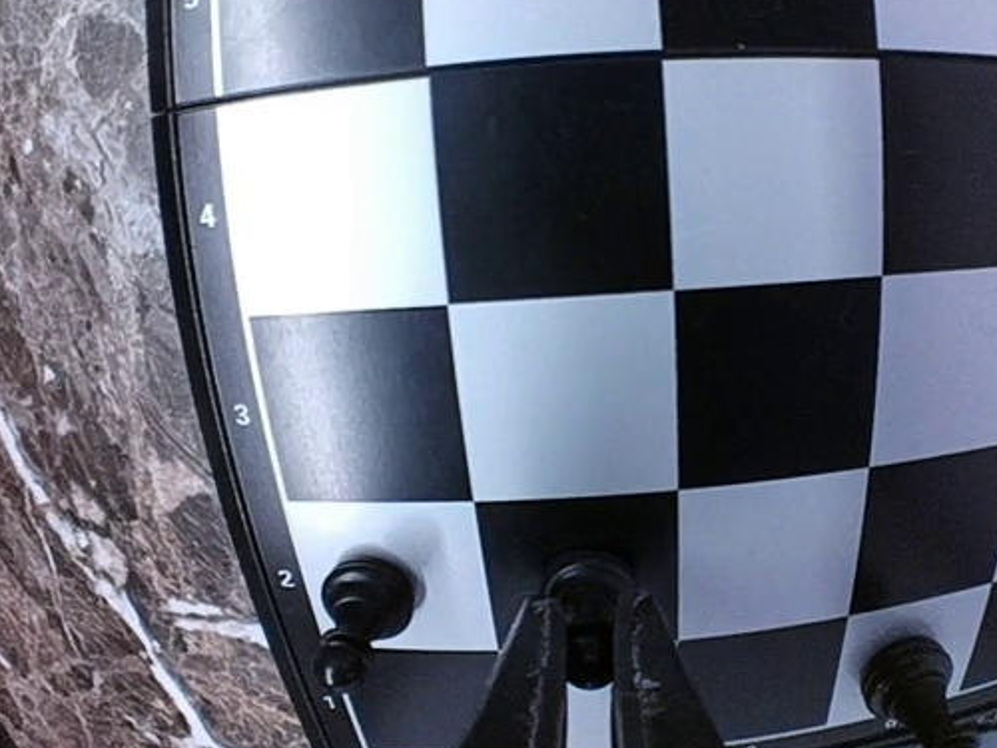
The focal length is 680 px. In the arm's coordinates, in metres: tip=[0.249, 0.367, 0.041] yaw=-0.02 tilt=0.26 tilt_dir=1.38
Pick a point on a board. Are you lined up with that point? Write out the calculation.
Board: at (716, 194)
Spot straight below the gripper: (588, 623)
Error right in the image: about 0.019 m
Error up in the image: about 0.062 m
Image right, in the arm's axes = (cos(yaw), sin(yaw)) = (cos(-0.02), sin(-0.02)) = (1.000, -0.020)
Image up, in the arm's axes = (-sin(yaw), cos(yaw)) = (0.020, 1.000)
Move = error right * image right + error up * image up = 0.019 * (1.000, -0.020) + 0.062 * (0.020, 1.000) = (0.020, 0.062) m
Target = tip + move = (0.249, 0.367) + (0.020, 0.062) = (0.269, 0.429) m
Distance to move = sqrt(0.020^2 + 0.062^2) = 0.065 m
Lined up (within 0.02 m)? 0.065 >= 0.02, so no
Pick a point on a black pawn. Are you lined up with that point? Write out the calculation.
Black pawn: at (367, 593)
Spot straight below the gripper: (588, 623)
Error right in the image: about -0.035 m
Error up in the image: about 0.001 m
Image right, in the arm's axes = (cos(yaw), sin(yaw)) = (cos(-0.02), sin(-0.02)) = (1.000, -0.020)
Image up, in the arm's axes = (-sin(yaw), cos(yaw)) = (0.020, 1.000)
Move = error right * image right + error up * image up = -0.035 * (1.000, -0.020) + 0.001 * (0.020, 1.000) = (-0.035, 0.002) m
Target = tip + move = (0.249, 0.367) + (-0.035, 0.002) = (0.214, 0.369) m
Distance to move = sqrt((-0.035)^2 + 0.002^2) = 0.035 m
Lined up (within 0.02 m)? 0.035 >= 0.02, so no
